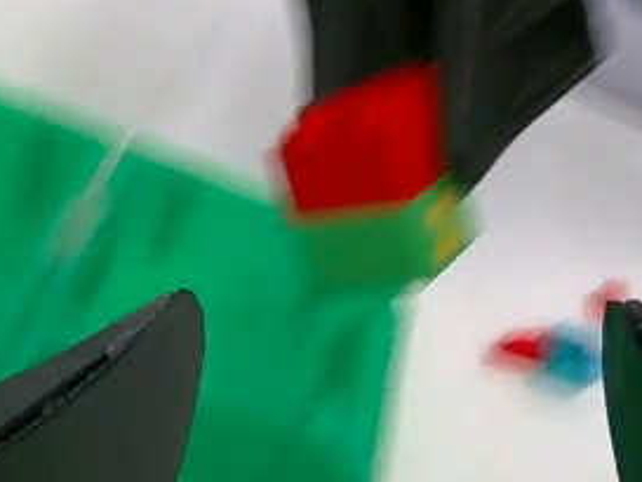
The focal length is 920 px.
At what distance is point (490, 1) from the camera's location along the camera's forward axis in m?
0.239

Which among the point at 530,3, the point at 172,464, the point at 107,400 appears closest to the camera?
the point at 107,400

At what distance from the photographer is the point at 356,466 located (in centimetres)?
46.4

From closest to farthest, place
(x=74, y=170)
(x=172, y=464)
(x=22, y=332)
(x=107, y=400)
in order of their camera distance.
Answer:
(x=107, y=400) → (x=172, y=464) → (x=22, y=332) → (x=74, y=170)

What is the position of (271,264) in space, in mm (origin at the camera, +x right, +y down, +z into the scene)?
(-26, 12, 508)

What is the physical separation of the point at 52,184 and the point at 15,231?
5.0 centimetres

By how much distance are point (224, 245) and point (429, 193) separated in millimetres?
287

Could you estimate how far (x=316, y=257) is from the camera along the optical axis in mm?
242

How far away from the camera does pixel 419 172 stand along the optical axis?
0.735 feet

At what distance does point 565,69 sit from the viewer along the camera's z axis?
267 mm

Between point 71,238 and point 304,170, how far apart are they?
262 mm

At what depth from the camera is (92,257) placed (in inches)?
20.45

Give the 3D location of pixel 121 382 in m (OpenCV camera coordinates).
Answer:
(-0.024, 0.017, 0.118)

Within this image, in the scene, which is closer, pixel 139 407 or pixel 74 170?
pixel 139 407

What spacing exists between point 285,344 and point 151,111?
0.677 feet

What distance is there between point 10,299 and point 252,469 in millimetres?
131

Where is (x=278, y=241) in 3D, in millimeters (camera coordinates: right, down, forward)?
(-21, 0, 497)

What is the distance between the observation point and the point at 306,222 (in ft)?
0.792

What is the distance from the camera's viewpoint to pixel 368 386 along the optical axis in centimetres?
49.8

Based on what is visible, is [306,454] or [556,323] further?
[556,323]

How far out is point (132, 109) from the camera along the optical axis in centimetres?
64.8

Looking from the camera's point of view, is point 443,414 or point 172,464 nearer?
point 172,464

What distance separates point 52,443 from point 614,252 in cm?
69.5
